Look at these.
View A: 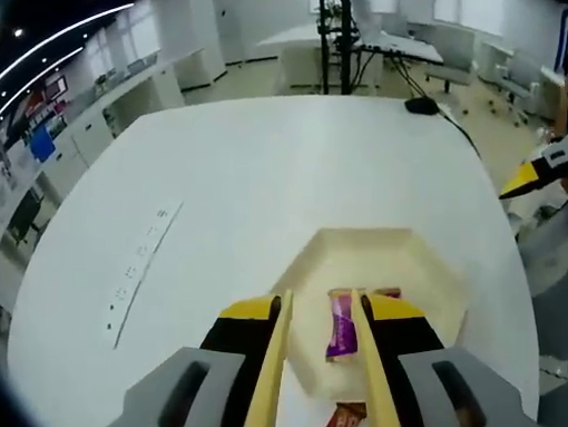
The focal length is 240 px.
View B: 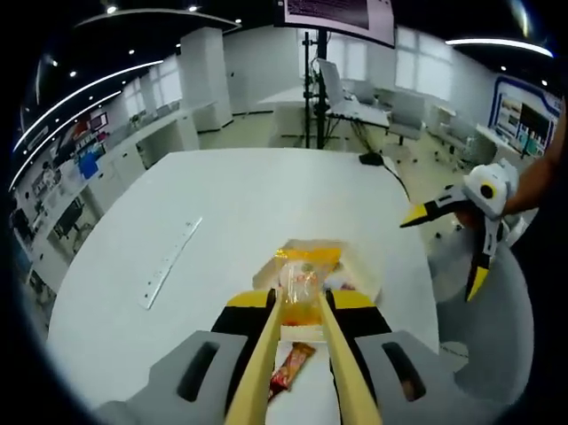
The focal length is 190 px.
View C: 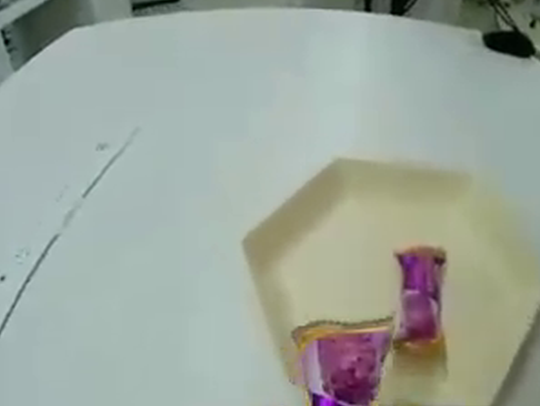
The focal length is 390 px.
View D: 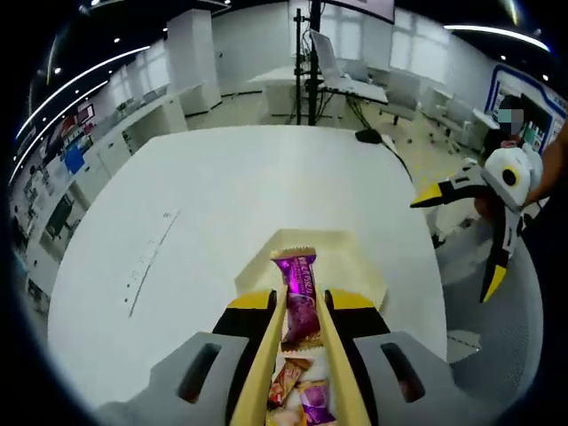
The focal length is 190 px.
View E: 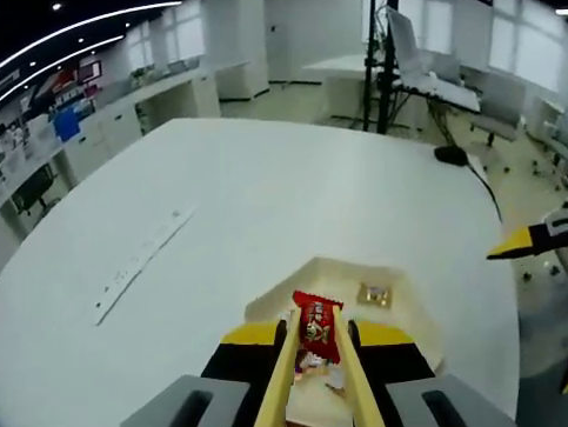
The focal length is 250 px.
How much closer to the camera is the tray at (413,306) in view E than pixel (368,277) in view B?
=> 0.058 m.
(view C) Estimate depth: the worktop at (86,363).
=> 0.256 m.
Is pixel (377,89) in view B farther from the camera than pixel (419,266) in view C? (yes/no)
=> Yes.
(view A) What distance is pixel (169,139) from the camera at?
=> 0.607 m.
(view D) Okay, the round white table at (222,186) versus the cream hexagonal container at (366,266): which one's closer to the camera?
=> The cream hexagonal container.
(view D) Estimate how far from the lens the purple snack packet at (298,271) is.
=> 0.136 m.
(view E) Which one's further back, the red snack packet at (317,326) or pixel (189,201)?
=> Pixel (189,201).
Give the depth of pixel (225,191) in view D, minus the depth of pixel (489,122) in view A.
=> -1.219 m.
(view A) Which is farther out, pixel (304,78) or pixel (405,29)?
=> Pixel (405,29).
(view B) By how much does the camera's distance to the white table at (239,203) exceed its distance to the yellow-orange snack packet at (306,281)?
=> 0.381 m.
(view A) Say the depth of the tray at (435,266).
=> 0.227 m.
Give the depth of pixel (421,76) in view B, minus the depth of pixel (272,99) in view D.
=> 0.692 m.
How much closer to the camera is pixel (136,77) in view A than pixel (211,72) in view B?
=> 0.503 m.
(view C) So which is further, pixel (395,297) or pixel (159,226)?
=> Pixel (159,226).
